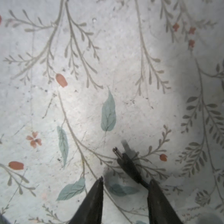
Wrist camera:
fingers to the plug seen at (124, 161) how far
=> approx 0.017 m
